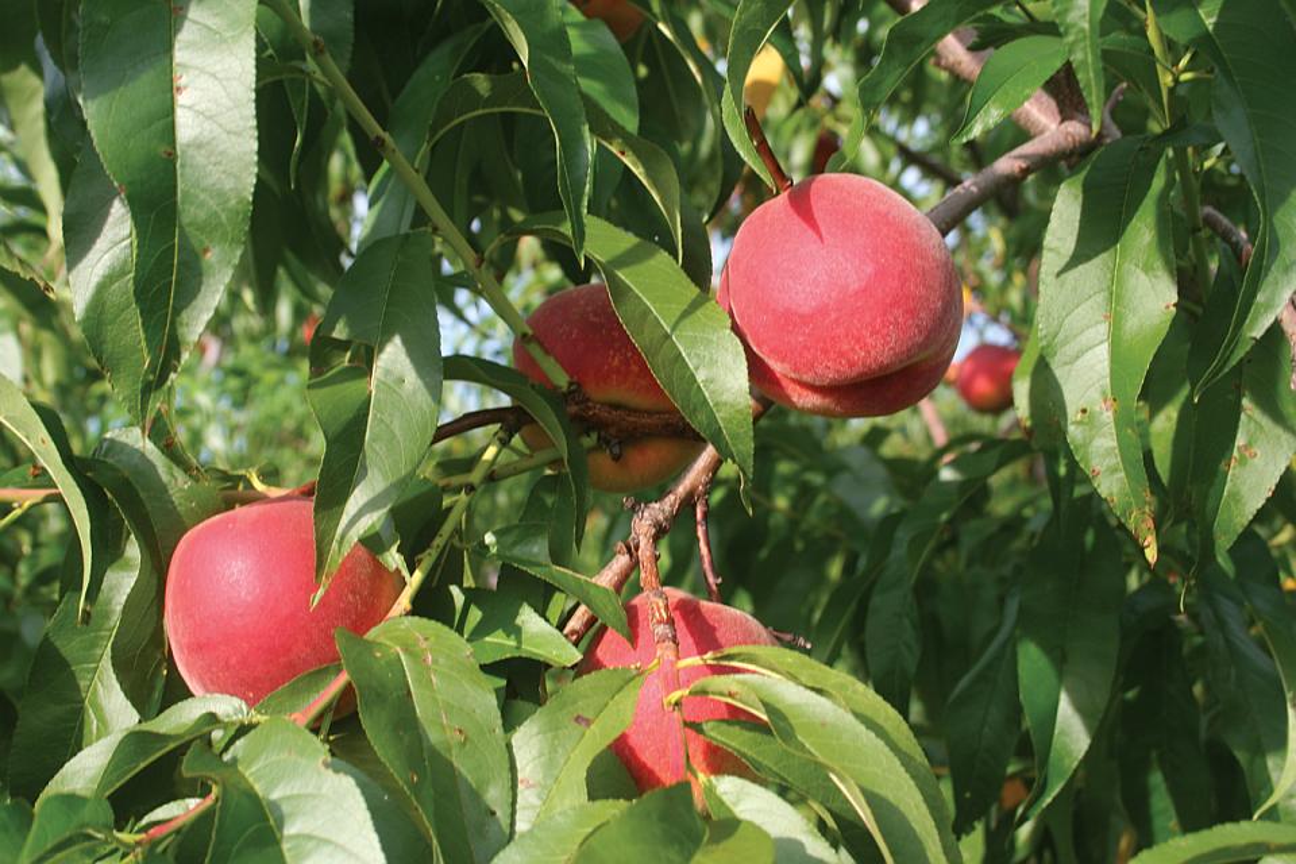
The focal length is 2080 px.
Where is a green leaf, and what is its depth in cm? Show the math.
Pixel: (1110, 316)
Endpoints: (1114, 142), (1146, 555)
Apparent span = √((1146 - 1114)² + (555 - 142)²) = 414 px
True span ≈ 12.1 cm
Depth = focal length × true span / apparent span = 2080 × 12.1 / 414 = 60.8 cm
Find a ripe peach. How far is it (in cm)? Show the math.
Pixel: (841, 299)
Endpoints: (774, 199), (914, 401)
Apparent span = √((914 - 774)² + (401 - 199)²) = 246 px
True span ≈ 7.4 cm
Depth = focal length × true span / apparent span = 2080 × 7.4 / 246 = 62.6 cm
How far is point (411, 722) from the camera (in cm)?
52.9
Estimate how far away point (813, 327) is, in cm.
61.7
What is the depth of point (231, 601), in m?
0.592
